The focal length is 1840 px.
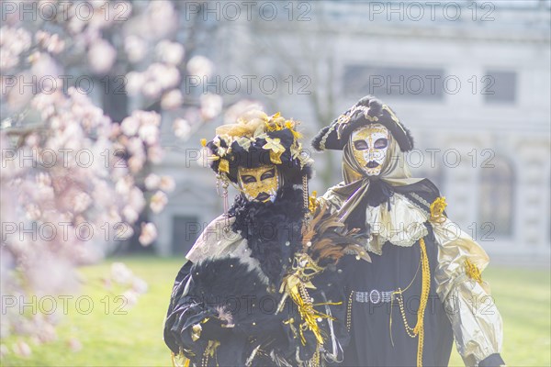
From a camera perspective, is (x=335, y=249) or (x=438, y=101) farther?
(x=438, y=101)

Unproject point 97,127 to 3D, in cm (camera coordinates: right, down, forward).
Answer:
(-178, -56, 1845)

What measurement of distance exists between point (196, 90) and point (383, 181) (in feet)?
153

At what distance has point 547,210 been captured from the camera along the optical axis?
64.1 metres

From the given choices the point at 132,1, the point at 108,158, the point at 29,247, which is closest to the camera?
the point at 29,247

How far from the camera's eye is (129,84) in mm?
22047

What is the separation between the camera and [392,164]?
11211 millimetres

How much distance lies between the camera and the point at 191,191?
63.1 m

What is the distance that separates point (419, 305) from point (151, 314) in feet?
60.9

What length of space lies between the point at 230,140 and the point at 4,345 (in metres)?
7.63

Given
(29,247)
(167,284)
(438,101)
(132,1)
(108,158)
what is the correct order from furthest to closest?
(438,101) > (167,284) > (132,1) > (108,158) > (29,247)

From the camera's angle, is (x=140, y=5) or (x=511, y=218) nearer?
(x=140, y=5)

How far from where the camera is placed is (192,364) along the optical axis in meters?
10.3

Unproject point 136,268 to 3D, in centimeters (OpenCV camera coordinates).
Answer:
(-356, 217, 4712)

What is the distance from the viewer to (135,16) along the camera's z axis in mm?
26516

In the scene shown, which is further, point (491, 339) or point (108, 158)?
point (108, 158)

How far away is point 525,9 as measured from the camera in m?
63.9

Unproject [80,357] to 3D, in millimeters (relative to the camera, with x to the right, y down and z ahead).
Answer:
(-2236, 1994, 21094)

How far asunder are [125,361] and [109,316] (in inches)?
306

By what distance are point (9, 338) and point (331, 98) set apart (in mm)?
34664

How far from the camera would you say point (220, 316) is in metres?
9.95

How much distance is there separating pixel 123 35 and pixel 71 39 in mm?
7372

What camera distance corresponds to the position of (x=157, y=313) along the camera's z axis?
2945 cm
